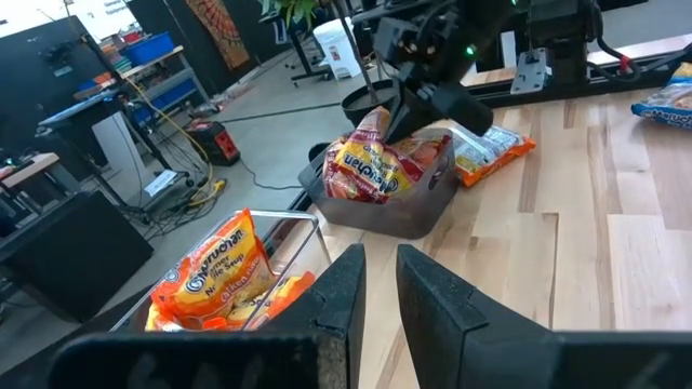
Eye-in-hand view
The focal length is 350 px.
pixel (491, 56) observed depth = 3 ft
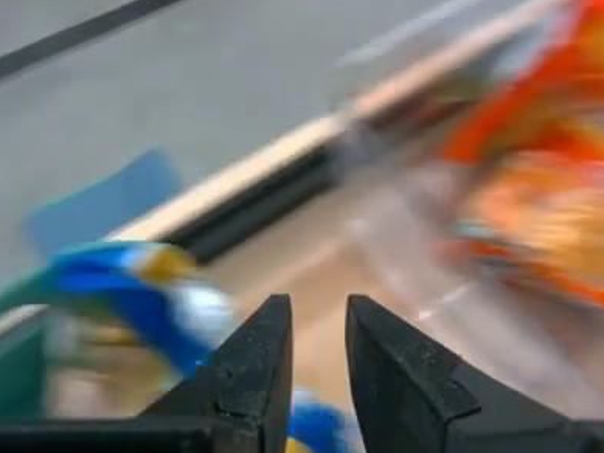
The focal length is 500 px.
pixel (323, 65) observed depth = 5 ft
